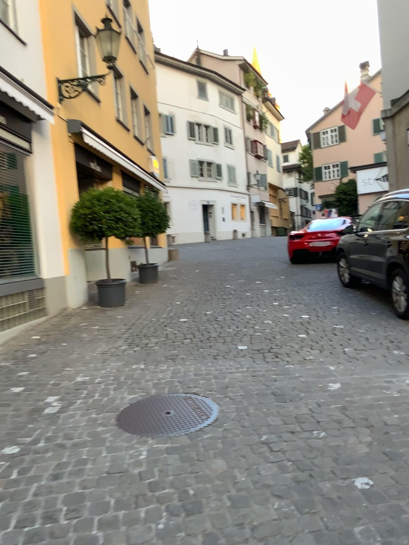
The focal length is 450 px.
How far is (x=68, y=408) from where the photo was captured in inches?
134

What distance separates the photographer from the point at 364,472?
7.71 ft

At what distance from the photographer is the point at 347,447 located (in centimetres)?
262

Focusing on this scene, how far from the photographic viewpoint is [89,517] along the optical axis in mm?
2092

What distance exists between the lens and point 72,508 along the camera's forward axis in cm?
216

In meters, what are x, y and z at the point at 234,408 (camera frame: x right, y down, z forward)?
(0.22, 1.02, 3.22)

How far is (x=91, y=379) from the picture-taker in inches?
159

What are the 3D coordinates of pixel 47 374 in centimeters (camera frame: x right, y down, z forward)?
(-147, 102, 423)

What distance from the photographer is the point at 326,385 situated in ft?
11.8

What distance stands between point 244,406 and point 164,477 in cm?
101

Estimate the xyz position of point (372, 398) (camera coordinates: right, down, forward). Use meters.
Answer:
(1.25, 0.97, 3.33)

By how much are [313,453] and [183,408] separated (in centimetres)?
104

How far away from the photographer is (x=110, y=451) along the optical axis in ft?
8.87

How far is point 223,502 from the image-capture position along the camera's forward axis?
2.14m

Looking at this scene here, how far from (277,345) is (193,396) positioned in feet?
5.12
